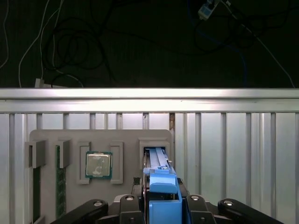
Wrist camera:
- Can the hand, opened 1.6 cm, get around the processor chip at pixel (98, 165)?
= No
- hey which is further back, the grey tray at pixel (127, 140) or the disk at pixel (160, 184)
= grey tray
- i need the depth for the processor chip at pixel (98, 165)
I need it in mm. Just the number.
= 256
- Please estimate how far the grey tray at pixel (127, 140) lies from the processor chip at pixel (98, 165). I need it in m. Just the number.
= 0.051
